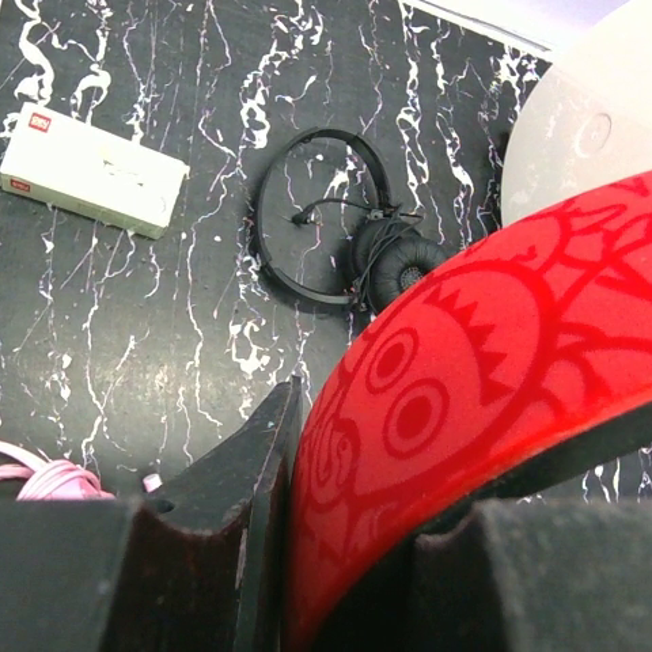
Q: With the gripper at the image centre, which of its sides is less likely to bump the small white box @ (x=76, y=169), right or left?
A: right
Q: After a vertical flip of this frame, where would the small white box @ (x=76, y=169) appear: right or left?
A: left
